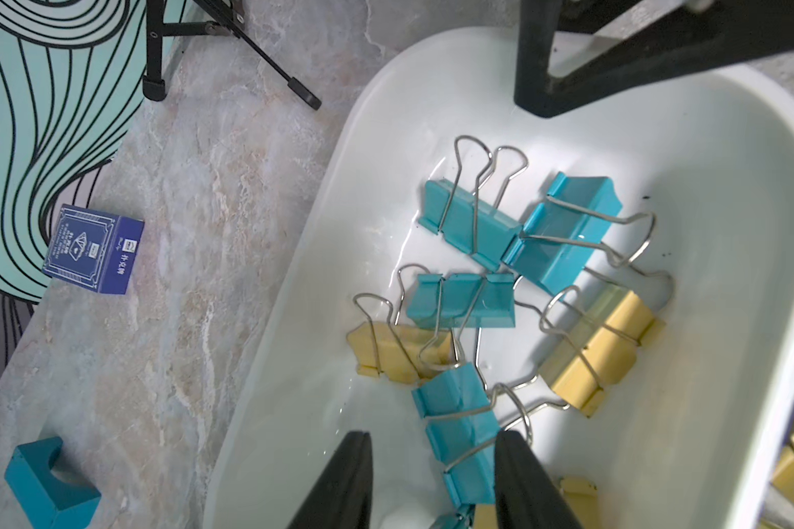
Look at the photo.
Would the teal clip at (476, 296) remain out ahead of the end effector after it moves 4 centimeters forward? Yes
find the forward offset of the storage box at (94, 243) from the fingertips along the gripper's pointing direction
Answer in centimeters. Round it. Approximately 19 centimeters.
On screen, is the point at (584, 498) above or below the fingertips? In the photo, the point at (584, 498) is below the fingertips.
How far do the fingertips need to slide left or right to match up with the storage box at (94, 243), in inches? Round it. Close to 11 inches left.
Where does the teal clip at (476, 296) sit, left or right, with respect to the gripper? Looks like right.
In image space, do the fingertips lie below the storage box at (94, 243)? Yes.
